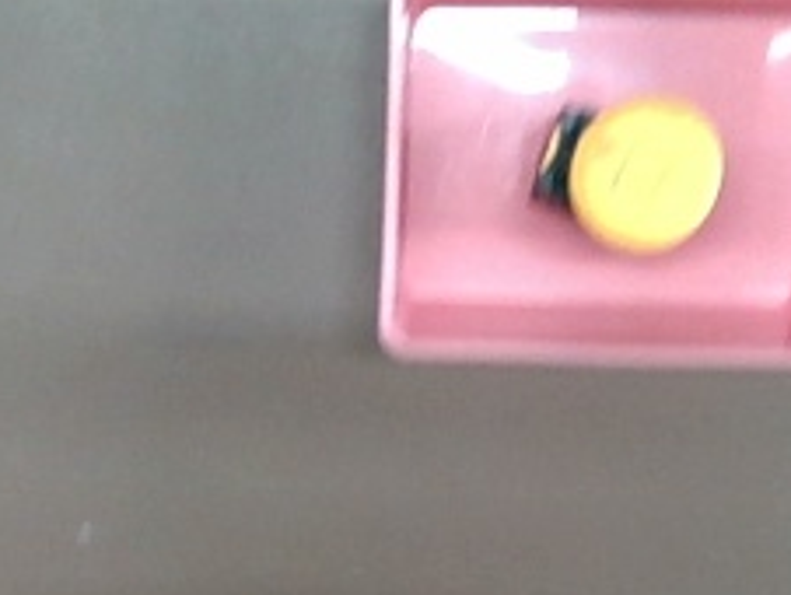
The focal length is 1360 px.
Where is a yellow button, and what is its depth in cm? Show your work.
Location: (649, 176)
Endpoints: (609, 242), (678, 104)
Apparent size = √((678 - 609)² + (242 - 104)²) = 154 px
Physical size ≈ 3.8 cm
Distance from the camera = focal length × physical size / apparent size = 1360 × 3.8 / 154 = 33.6 cm
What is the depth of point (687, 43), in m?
0.417
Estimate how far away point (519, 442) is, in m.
0.452
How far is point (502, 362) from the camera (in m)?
0.446
